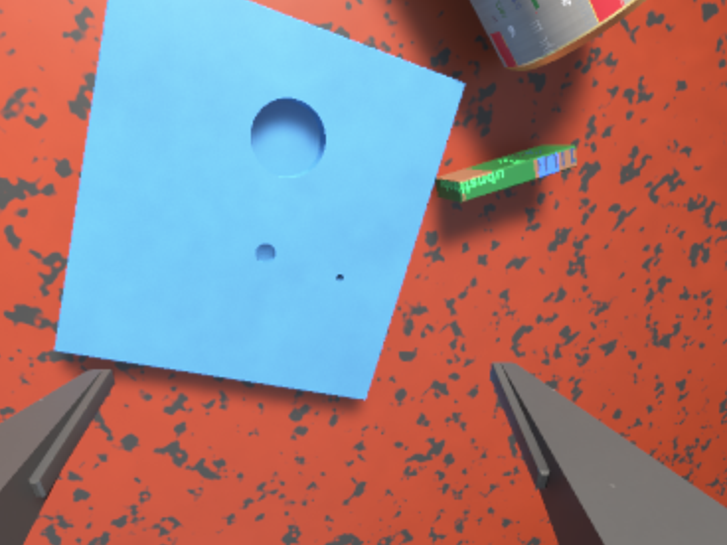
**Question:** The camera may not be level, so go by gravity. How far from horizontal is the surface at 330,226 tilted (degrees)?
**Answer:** 0

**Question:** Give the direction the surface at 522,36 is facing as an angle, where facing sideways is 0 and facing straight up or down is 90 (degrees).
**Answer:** 18

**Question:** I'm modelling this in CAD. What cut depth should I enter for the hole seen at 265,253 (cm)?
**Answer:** 0.6

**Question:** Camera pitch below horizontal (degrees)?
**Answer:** 69

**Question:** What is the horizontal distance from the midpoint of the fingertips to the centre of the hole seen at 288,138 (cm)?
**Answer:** 5.4

